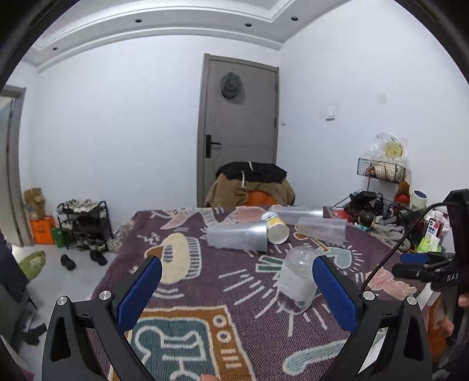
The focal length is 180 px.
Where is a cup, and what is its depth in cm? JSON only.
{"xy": [245, 236], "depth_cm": 42.8}
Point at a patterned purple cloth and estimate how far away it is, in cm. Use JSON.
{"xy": [241, 332], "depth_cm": 21.8}
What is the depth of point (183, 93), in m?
1.523
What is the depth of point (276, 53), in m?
1.616
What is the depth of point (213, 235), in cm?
45.0
